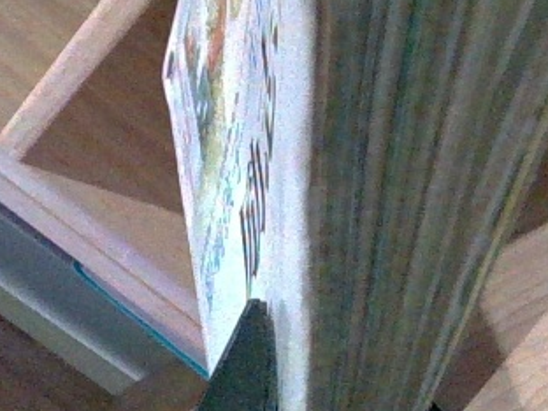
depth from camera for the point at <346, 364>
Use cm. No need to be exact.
7 cm.

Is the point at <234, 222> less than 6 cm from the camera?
No.

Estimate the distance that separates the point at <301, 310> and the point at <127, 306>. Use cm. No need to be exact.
43 cm.

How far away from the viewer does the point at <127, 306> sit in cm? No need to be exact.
48 cm.

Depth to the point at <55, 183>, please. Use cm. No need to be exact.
39 cm.

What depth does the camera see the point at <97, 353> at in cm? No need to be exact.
117 cm.

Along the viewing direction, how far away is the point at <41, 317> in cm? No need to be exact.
112 cm.

